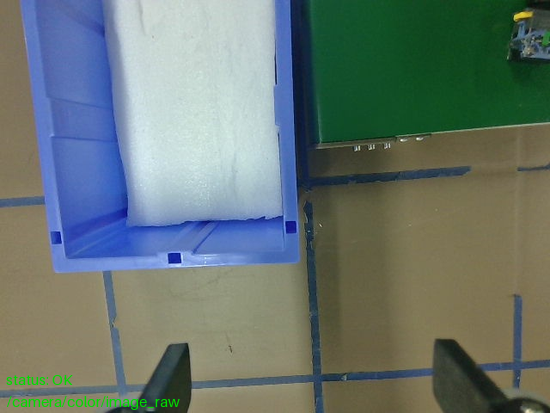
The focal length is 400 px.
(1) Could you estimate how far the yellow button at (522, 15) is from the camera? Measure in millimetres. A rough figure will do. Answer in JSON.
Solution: {"value_mm": 352}
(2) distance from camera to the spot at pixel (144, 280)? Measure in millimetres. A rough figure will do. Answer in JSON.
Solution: {"value_mm": 472}
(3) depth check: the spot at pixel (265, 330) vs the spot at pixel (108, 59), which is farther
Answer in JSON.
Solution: {"value": "spot at pixel (265, 330)"}
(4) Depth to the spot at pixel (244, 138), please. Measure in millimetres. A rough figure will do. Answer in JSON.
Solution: {"value_mm": 410}
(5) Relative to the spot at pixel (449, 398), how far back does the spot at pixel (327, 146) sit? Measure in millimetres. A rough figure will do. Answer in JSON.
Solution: {"value_mm": 243}
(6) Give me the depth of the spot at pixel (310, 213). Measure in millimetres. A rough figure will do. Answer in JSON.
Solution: {"value_mm": 457}
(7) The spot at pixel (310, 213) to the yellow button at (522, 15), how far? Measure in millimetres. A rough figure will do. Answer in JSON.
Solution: {"value_mm": 274}
